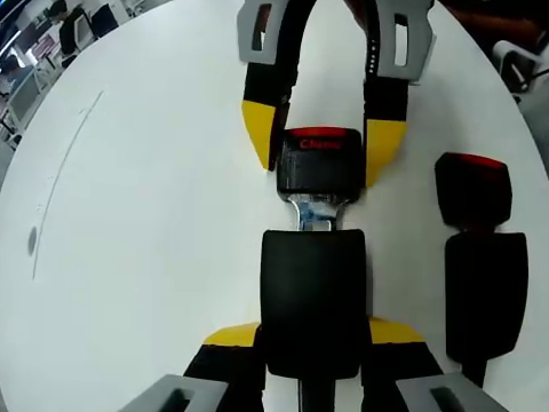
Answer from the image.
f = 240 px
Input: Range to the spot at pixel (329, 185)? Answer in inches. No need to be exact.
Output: 5
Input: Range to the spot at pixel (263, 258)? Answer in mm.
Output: 112
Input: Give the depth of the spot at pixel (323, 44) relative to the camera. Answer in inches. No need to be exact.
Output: 8
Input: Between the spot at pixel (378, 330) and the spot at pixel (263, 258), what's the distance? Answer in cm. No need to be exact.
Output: 6
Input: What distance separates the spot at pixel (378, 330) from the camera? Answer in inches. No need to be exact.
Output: 3
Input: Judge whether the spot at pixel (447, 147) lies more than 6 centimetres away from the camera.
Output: yes
